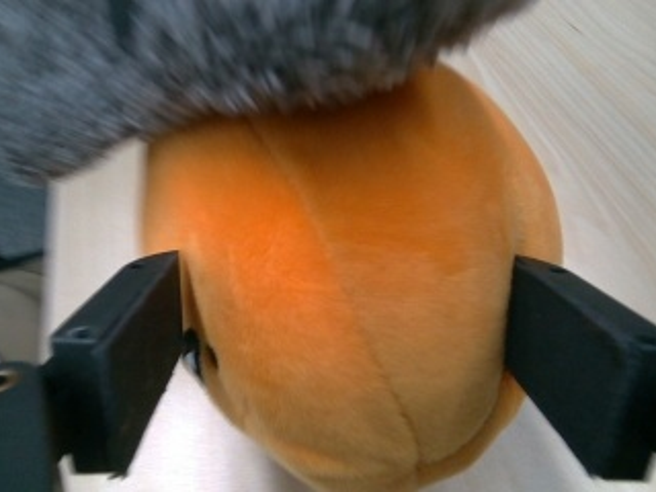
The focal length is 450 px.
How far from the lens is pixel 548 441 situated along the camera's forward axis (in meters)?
0.168

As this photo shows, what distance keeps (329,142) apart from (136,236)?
16.0cm

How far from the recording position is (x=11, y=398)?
0.179 feet

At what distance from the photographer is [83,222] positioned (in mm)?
216

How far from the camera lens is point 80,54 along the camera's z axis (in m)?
0.086

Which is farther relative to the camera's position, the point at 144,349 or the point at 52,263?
the point at 52,263

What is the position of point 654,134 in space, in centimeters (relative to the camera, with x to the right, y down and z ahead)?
(18.1, -6.2, 26.0)

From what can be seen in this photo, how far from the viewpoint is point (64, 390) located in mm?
61

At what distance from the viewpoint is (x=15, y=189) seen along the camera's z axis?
1.092 m

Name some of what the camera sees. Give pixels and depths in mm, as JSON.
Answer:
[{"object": "orange plush ball", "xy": [343, 298], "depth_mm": 78}]

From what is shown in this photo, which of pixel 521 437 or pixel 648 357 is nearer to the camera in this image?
pixel 648 357

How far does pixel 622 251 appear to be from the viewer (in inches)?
8.47

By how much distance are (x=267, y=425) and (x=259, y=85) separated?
63mm

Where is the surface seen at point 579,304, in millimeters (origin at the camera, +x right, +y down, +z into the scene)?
(41, 10, 77)

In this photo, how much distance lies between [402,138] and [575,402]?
0.054m

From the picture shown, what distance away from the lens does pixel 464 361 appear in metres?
0.085

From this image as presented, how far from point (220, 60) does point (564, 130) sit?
0.239 m

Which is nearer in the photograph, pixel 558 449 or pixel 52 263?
pixel 558 449
